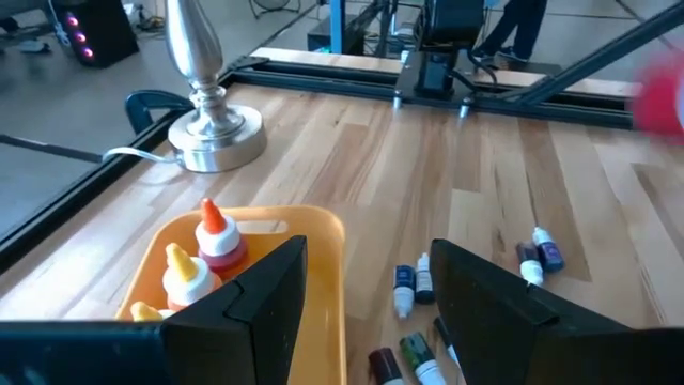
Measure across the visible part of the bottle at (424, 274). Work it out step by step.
Actual size ~ 4.9 cm
Endpoints: (424, 252), (424, 304)
Size in the image = 304 - 252 = 52 px
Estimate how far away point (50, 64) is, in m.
3.221
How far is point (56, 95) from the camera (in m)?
2.709
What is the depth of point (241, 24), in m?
3.851
